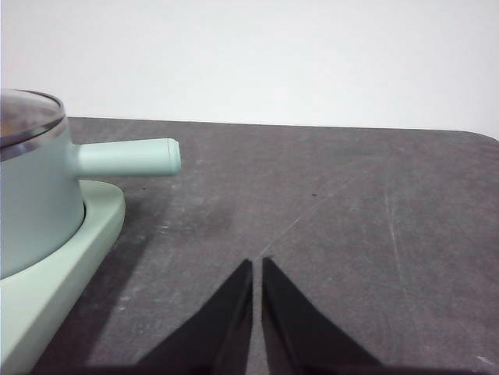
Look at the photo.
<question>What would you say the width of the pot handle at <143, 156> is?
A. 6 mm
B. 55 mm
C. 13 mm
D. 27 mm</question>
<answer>D. 27 mm</answer>
